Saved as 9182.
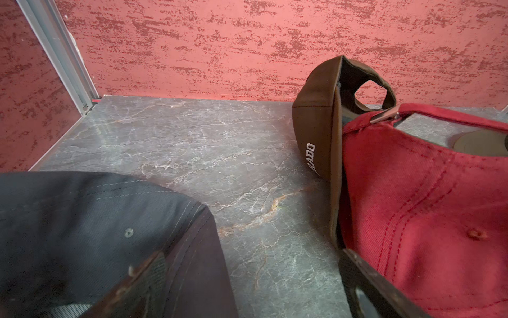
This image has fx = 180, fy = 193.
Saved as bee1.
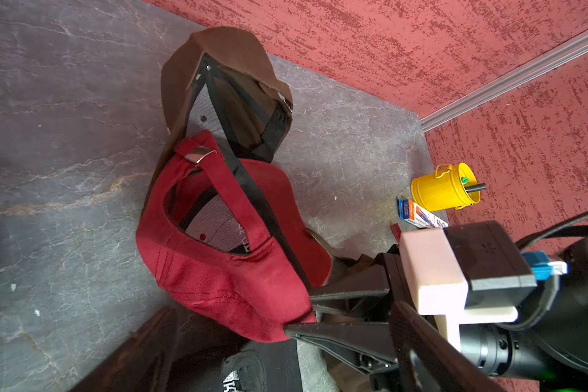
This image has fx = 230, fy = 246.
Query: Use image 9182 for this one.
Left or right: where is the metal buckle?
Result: right
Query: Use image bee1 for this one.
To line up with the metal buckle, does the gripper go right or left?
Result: left
